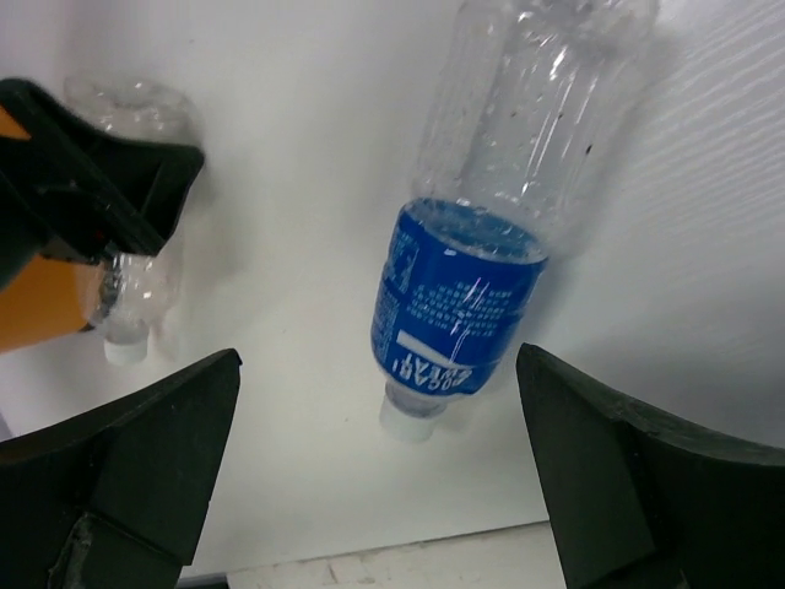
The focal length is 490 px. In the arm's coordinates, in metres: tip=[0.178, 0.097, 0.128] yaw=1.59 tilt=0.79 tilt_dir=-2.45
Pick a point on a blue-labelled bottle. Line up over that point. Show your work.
Blue-labelled bottle: at (460, 295)
Where the gripper would land: (443, 320)
Error right in the picture ~ 0.006 m
Error up in the picture ~ 0.011 m
Picture right, in the arm's axes = (cos(yaw), sin(yaw)) = (cos(1.59), sin(1.59)) = (-0.019, 1.000)
Picture up, in the arm's axes = (-sin(yaw), cos(yaw)) = (-1.000, -0.019)
Move = error right * picture right + error up * picture up = 0.006 * (-0.019, 1.000) + 0.011 * (-1.000, -0.019) = (-0.011, 0.006) m
New position = tip + move = (0.178, 0.097) + (-0.011, 0.006) = (0.167, 0.103) m
Length of the move = sqrt((-0.011)**2 + 0.006**2) = 0.013 m
Lined up before the move (within 0.02 m)? 0.013 < 0.02, so yes
